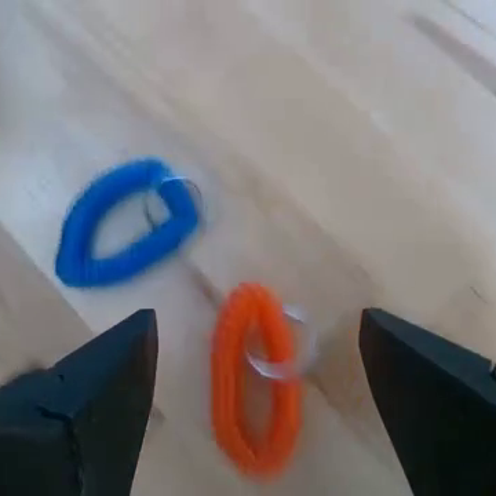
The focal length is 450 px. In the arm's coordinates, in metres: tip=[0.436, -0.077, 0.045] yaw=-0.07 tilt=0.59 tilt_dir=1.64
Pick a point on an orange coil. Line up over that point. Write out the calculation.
Orange coil: pixel (251, 314)
Spot straight below the gripper: (269, 329)
Gap right in the image ≈ -0.006 m
Gap up in the image ≈ 0.006 m
Image right, in the arm's axes = (cos(yaw), sin(yaw)) = (cos(-0.07), sin(-0.07)) = (0.998, -0.070)
Image up, in the arm's axes = (-sin(yaw), cos(yaw)) = (0.070, 0.998)
Move = gap right × image right + gap up × image up = -0.006 × (0.998, -0.070) + 0.006 × (0.070, 0.998) = (-0.006, 0.006) m
Target = tip + move = (0.436, -0.077) + (-0.006, 0.006) = (0.430, -0.071) m
Distance to move = √((-0.006)² + 0.006²) = 0.008 m
Lined up before the move (within 0.02 m)? 0.008 < 0.02, so yes
